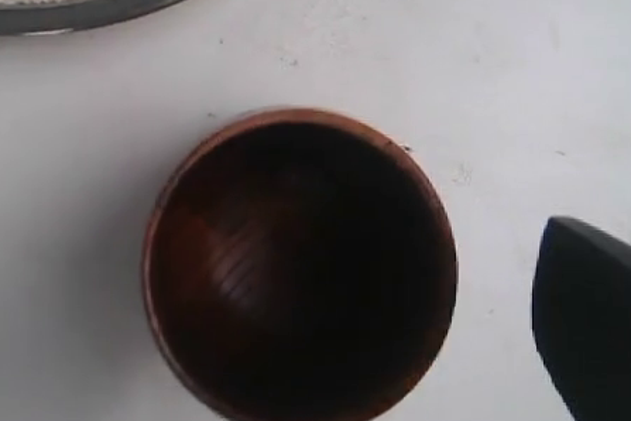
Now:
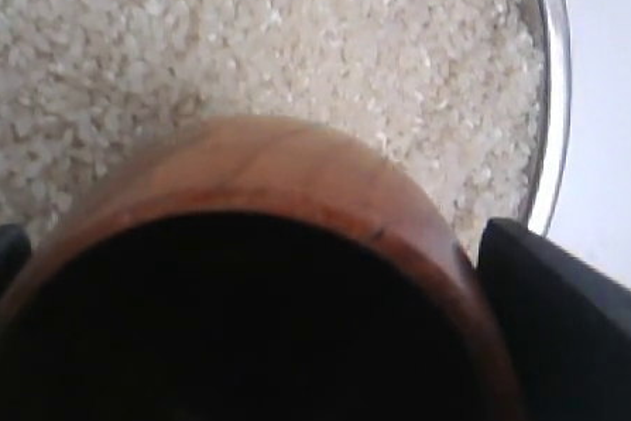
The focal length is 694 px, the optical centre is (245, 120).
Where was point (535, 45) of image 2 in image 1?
out of view
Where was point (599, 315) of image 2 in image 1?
on the gripper
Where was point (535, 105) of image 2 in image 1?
out of view
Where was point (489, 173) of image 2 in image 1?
out of view
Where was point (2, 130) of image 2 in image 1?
out of view
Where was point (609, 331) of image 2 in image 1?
on the gripper
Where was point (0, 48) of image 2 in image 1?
out of view
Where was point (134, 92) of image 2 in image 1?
out of view
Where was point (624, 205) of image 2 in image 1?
out of view
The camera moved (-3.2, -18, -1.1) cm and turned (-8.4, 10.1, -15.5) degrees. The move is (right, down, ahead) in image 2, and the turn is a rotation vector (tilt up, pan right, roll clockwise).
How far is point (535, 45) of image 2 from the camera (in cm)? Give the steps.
In image 1: out of view, so can't triangulate
Depth by eye ~ 20.0 cm
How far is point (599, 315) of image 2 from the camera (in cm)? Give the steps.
In image 1: it moves with the camera, so can't triangulate
Depth by eye ~ 8.4 cm
